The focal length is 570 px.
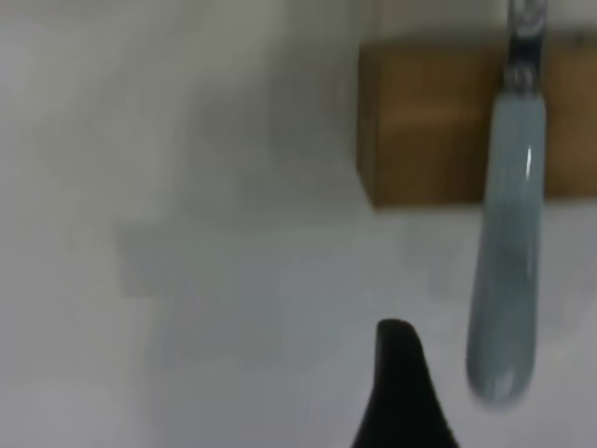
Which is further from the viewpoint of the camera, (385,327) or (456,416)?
(456,416)

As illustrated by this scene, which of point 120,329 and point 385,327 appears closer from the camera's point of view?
point 385,327

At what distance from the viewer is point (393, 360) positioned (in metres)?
0.10

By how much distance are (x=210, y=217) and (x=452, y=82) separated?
0.07 metres

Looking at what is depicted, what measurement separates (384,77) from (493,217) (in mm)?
34

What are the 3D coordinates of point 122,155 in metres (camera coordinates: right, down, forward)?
(-0.046, -0.019, 0.144)

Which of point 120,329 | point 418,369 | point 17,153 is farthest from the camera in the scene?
point 120,329

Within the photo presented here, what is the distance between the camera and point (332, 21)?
13.4 centimetres

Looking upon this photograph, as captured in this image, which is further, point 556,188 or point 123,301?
point 123,301

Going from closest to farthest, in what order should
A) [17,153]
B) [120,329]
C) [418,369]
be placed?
[418,369], [17,153], [120,329]

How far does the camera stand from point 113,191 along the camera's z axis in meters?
0.15

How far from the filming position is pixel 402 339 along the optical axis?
112 millimetres

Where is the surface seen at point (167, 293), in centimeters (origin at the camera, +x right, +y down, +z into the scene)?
(-3.8, 1.7, 15.9)

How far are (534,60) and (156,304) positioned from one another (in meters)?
0.11

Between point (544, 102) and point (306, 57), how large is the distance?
55 mm

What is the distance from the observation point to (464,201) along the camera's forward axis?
11.9 cm

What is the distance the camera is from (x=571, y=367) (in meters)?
0.17

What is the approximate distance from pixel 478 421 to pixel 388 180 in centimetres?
10.2

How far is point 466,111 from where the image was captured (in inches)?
4.41

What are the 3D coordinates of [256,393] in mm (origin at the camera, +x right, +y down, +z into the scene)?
(-15, 49, 173)

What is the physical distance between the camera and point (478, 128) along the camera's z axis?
113mm

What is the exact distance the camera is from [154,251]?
0.505ft

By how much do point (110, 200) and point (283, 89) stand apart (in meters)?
0.05
